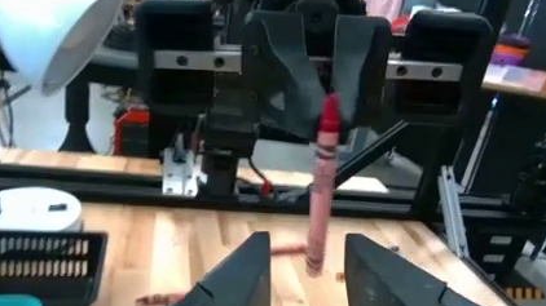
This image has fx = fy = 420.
Q: Break down the path from the hand to the red crayon located at (329, 120) into its three gripper-frame parts. In cm, please.
A: right 1.2 / up 2.1 / forward 6.5
Q: In the wrist cam, what up/down offset separates the end effector's pointing axis from the black basket located at (44, 265)? In cm, please.
A: down 17.6
Q: Relative to the hand, does the black basket located at (44, 265) fall on the left or right?
A: left
Q: what is distance of the black basket located at (44, 265) to the camera
In cm, please. Digits only.
A: 43.0
